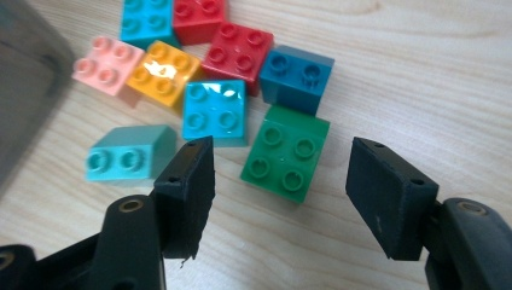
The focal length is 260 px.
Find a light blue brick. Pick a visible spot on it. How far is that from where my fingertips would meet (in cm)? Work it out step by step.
Where the fingertips would meet: at (276, 159), depth ≈ 11.2 cm
Light blue brick: at (215, 111), depth ≈ 13.5 cm
Ahead = object depth - fingertip depth = 13.5 - 11.2 = 2.3 cm
Right of the fingertips ≈ -2.9 cm
Down from the fingertips ≈ -2.3 cm
Straight-line distance = sqrt(ahead^2 + right^2 + down^2) = sqrt(2.3^2 + (-2.9)^2 + (-2.3)^2) = 4.4 cm
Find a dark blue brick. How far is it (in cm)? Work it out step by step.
Pixel: (298, 71)
Edge pixels: (261, 70), (325, 87)
Size in pixels = sqrt((325 - 261)^2 + (87 - 70)^2) = 66 px
Actual size ≈ 3.2 cm
Distance = focal length * actual size / size in pixels = 260 * 3.2 / 66 = 12.6 cm
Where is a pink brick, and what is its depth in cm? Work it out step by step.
Pixel: (106, 67)
Edge pixels: (102, 90), (124, 43)
Size in pixels = sqrt((124 - 102)^2 + (90 - 43)^2) = 52 px
Actual size ≈ 3.0 cm
Distance = focal length * actual size / size in pixels = 260 * 3.0 / 52 = 15.0 cm
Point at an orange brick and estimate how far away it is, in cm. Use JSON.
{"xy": [163, 73], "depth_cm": 14.4}
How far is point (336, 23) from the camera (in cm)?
16.3
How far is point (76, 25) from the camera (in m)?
0.18
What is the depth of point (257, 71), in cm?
14.1
